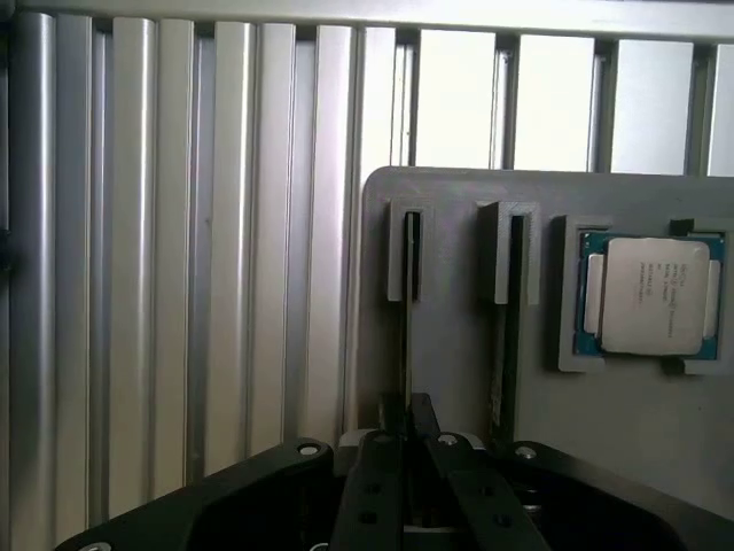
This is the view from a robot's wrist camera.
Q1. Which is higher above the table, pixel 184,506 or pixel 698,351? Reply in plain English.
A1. It's pixel 184,506.

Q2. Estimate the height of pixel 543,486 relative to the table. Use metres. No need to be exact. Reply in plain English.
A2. Its height is 0.09 m.

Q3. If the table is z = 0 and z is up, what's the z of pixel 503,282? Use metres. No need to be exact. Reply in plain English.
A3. Its height is 0.03 m.

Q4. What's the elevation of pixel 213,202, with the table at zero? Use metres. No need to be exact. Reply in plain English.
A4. Its height is 0.00 m.

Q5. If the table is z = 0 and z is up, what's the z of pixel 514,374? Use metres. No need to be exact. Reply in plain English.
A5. It's 0.03 m up.

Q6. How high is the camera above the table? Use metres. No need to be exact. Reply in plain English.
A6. It's 0.18 m up.

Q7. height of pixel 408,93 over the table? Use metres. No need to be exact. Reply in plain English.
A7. Its height is 0.00 m.

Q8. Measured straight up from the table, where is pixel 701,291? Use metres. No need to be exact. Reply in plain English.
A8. It's 0.02 m up.

